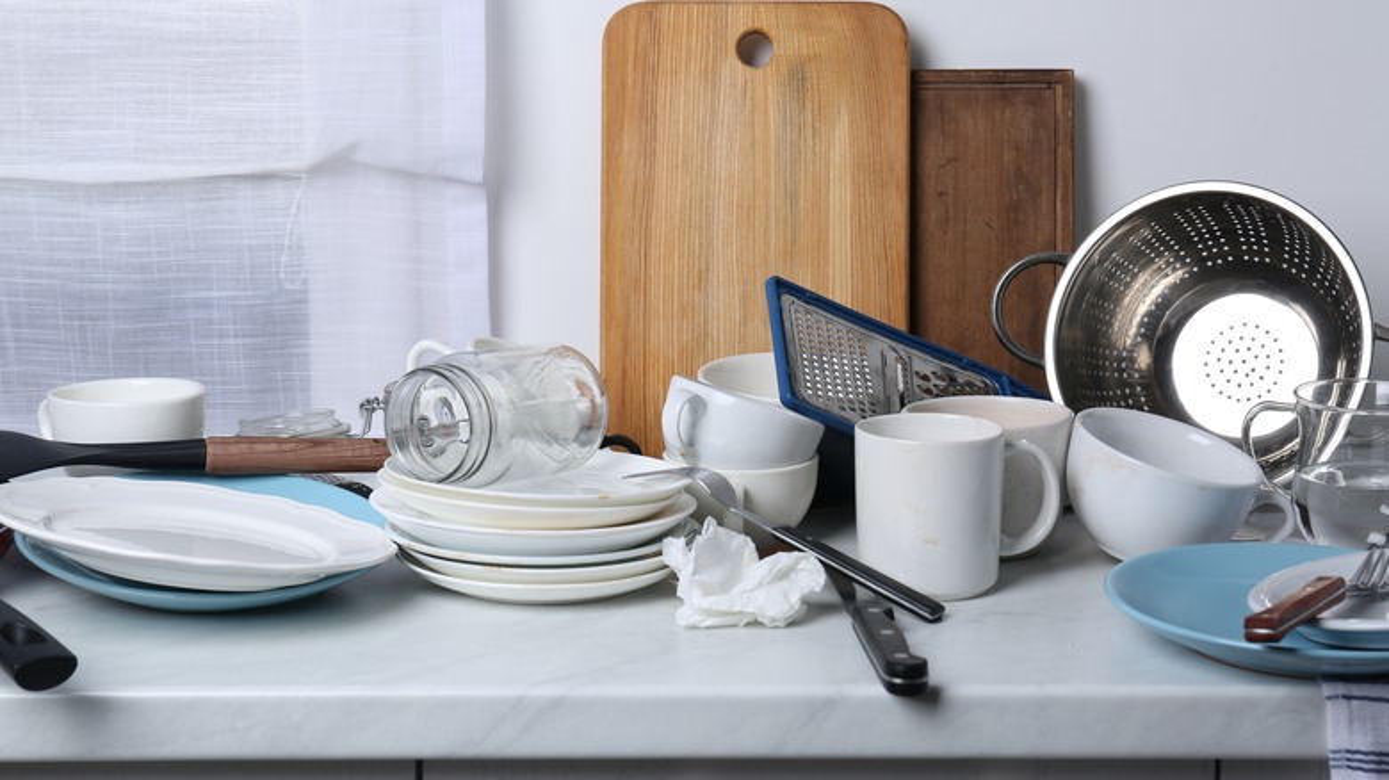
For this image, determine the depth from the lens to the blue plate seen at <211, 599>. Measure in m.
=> That's 1.012 m.
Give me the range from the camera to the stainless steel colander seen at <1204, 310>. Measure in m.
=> 1.351 m or so.
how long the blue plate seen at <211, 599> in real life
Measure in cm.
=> It's 18.5 cm long.
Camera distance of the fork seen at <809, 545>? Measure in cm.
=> The depth is 108.8 cm.
